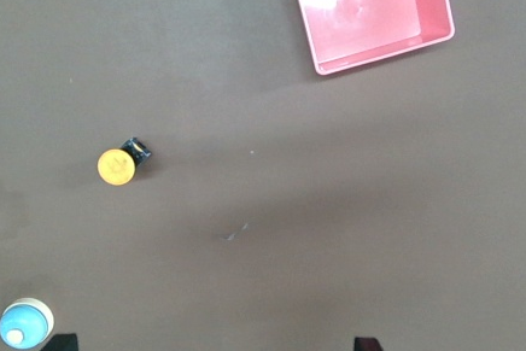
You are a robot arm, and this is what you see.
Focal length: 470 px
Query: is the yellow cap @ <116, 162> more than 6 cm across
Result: no
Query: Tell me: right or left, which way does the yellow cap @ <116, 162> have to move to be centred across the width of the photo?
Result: right
